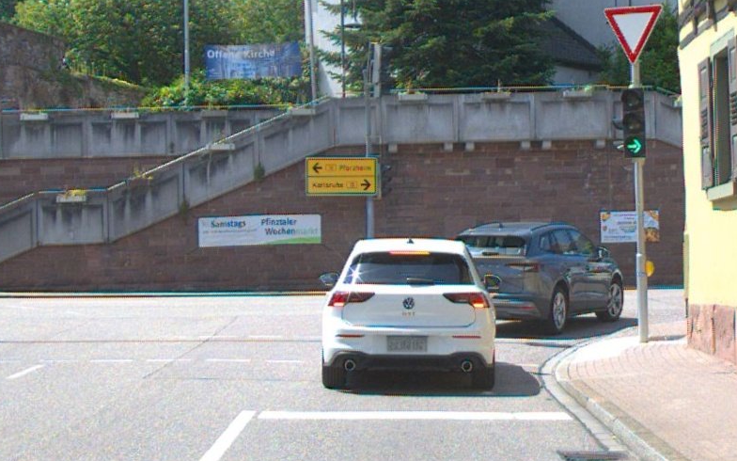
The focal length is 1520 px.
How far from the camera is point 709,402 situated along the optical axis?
40.7 ft

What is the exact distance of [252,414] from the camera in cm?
1285

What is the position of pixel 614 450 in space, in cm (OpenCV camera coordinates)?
(180, 153, 1101)

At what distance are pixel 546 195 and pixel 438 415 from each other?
103 feet

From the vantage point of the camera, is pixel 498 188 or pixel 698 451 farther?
pixel 498 188

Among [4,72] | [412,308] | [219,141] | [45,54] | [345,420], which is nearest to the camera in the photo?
[345,420]

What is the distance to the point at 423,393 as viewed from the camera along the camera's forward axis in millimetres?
14561

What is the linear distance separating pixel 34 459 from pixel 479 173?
34.2 meters

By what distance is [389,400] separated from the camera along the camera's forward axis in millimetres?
13990

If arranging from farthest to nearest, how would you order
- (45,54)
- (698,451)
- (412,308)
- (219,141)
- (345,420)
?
(45,54) → (219,141) → (412,308) → (345,420) → (698,451)

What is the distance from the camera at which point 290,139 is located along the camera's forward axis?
143 feet

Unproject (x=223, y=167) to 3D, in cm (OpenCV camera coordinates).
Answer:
(-414, -169, 4379)

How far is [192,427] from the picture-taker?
11903 millimetres

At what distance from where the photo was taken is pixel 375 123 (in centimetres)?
4359

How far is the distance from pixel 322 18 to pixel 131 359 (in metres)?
42.5

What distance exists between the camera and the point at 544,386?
15.2 meters

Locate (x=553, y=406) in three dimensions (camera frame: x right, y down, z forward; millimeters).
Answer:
(1642, 1493, 13409)

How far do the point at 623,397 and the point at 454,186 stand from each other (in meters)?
30.8

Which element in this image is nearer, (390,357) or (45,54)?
(390,357)

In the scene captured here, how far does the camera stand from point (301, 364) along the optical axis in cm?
1776

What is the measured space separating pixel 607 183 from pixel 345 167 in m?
7.63

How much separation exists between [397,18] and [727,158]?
33072 millimetres

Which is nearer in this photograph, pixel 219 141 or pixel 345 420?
pixel 345 420
